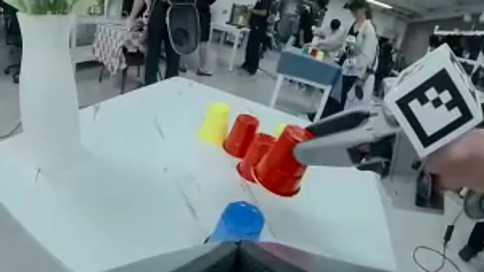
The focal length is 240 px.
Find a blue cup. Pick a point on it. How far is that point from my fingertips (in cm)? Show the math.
Where the fingertips would meet: pixel (255, 240), depth ≈ 11.0 cm
Blue cup: pixel (237, 221), depth ≈ 25.3 cm
Ahead = object depth − fingertip depth = 25.3 − 11.0 = 14.3 cm
Right of the fingertips ≈ -1.0 cm
Down from the fingertips ≈ 4.7 cm
Straight-line distance = √(ahead² + right² + down²) = √(14.3² + (-1.0)² + 4.7²) = 15.1 cm
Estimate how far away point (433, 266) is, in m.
1.241
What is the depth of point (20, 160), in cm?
32.5
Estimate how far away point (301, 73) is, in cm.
232.5
